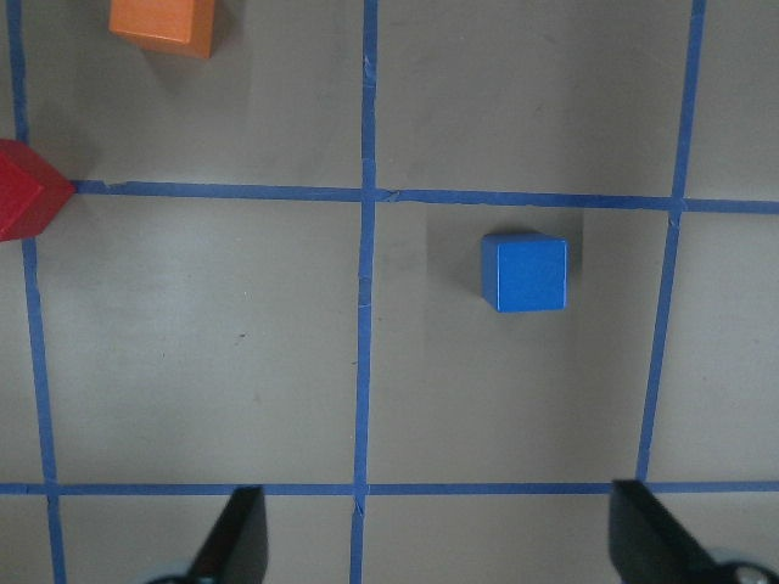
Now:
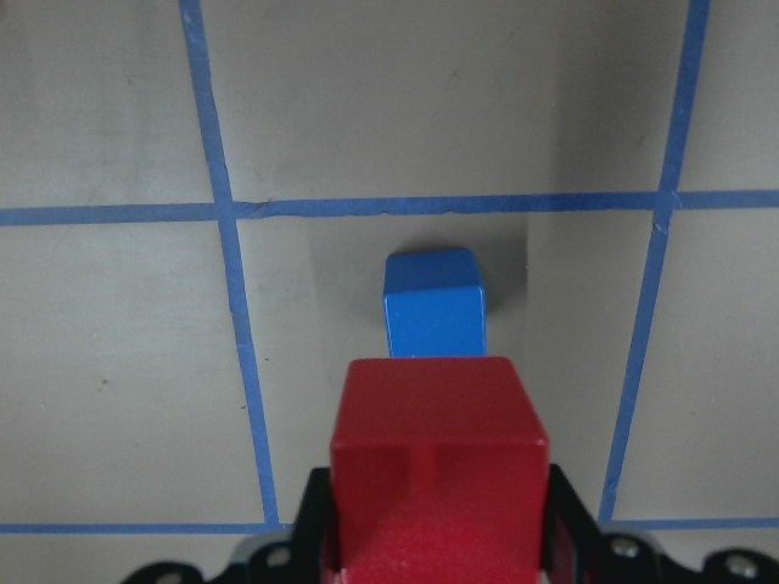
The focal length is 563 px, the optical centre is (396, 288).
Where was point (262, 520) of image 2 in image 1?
[351, 480]
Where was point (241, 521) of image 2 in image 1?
[332, 481]
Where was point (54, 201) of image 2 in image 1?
[243, 180]
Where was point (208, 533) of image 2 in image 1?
[300, 493]
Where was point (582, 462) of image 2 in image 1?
[621, 424]
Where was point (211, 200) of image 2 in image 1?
[359, 186]
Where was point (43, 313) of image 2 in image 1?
[209, 271]
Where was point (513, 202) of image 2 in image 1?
[573, 199]
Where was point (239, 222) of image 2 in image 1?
[377, 204]
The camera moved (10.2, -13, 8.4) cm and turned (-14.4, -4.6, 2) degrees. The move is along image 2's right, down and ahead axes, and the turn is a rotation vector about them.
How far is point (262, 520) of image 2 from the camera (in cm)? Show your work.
Match in image 1: (351, 480)
Lens distortion: small
Without the rotation = (351, 480) rotated by (14.4, 4.6, -2) degrees = (402, 332)
Parallax in y = 332 - 520 = -188 px
Pixels from centre = 332 - 288 = 44 px
Depth = (focal length × move down - pixels from centre × move ahead) / parallax = (563 × (-13) - 44 × 8.4) / (-188) = (-7319 - 369.6) / (-188) = -7688.6 / (-188) = 40.9 cm
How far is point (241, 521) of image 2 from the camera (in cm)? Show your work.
Match in image 1: (332, 481)
Lens distortion: small
Without the rotation = (332, 481) rotated by (14.4, 4.6, -2) degrees = (384, 333)
Parallax in y = 333 - 521 = -188 px
Pixels from centre = 333 - 288 = 45 px
Depth = (focal length × move down - pixels from centre × move ahead) / parallax = (563 × (-13) - 45 × 8.4) / (-188) = (-7319 - 378) / (-188) = -7697 / (-188) = 40.9 cm
